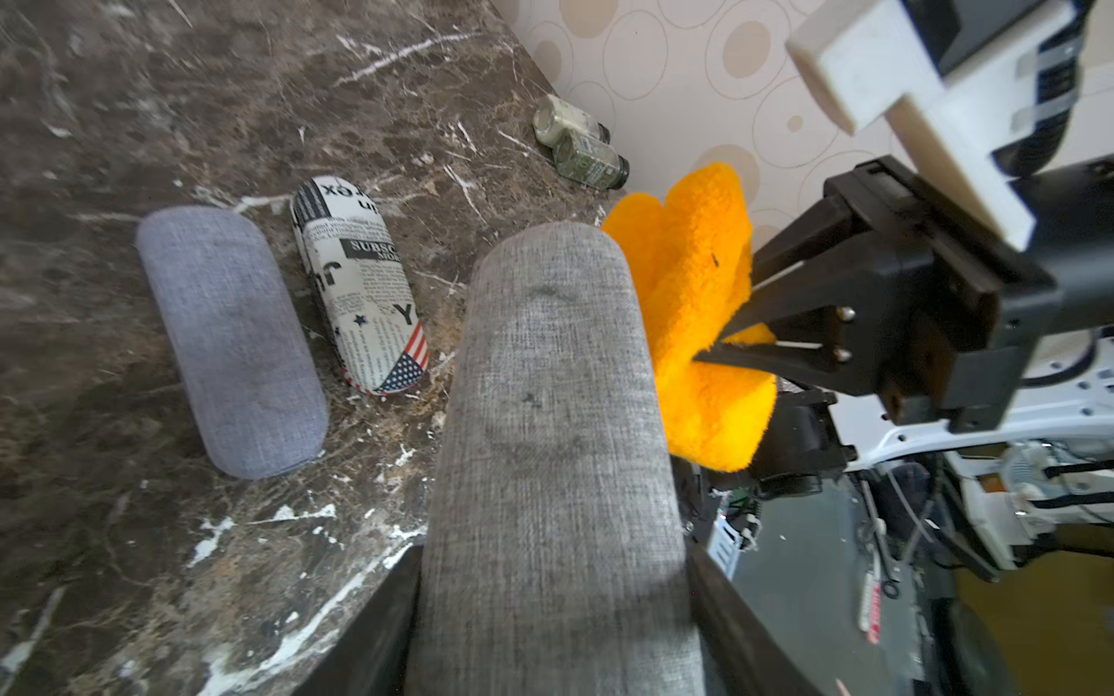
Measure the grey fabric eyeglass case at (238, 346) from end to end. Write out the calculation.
Real size ~ 16.0 cm
Endpoints: (192, 206), (281, 472)
Apparent size = sqrt((281 - 192)**2 + (472 - 206)**2) = 280 px
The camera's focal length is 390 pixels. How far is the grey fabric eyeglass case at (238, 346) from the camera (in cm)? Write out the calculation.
Distance from the camera = focal length * real size / apparent size = 390 * 16.0 / 280 = 22.3 cm
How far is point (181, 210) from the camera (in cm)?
23.2
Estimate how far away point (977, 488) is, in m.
0.972
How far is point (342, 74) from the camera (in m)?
0.378
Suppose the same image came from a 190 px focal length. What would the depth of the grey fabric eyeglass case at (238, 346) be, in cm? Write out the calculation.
Distance from the camera = focal length * real size / apparent size = 190 * 16.0 / 280 = 10.9 cm
